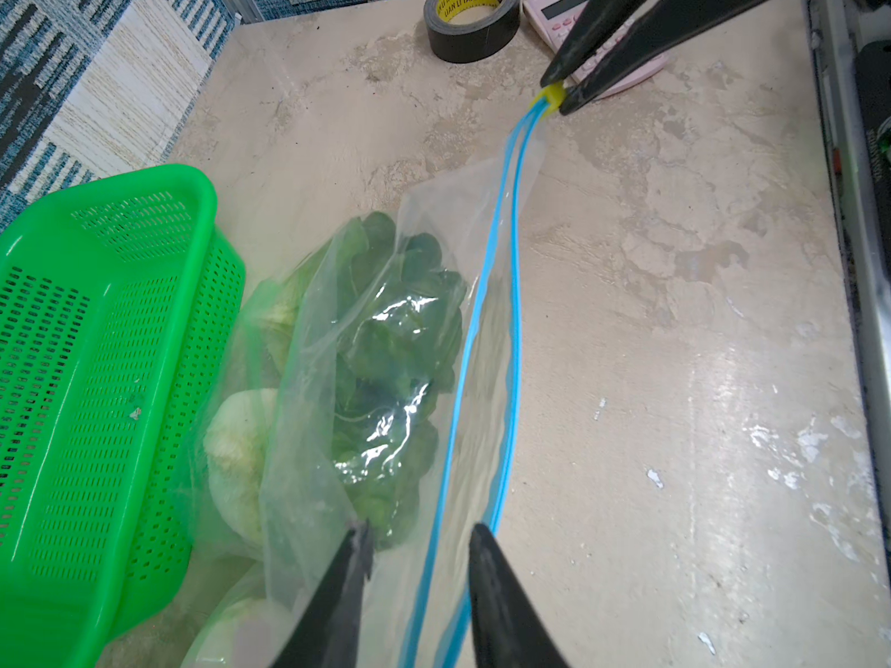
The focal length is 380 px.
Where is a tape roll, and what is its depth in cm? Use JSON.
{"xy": [465, 43], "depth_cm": 40.5}
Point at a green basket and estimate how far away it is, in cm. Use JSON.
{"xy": [73, 372], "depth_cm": 39.9}
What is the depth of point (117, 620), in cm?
22.9
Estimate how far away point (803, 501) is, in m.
0.219
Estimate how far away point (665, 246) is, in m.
0.292
